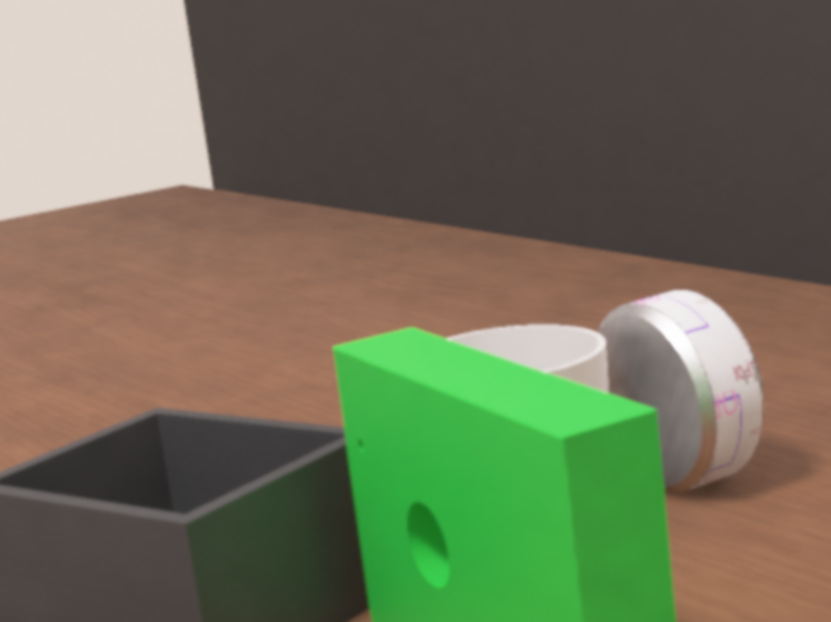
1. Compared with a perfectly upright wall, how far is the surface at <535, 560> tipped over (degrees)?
0
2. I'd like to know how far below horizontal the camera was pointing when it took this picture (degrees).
13
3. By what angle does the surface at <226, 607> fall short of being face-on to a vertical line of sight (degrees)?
90
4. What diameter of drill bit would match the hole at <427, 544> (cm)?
3.0
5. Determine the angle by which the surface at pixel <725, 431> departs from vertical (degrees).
11
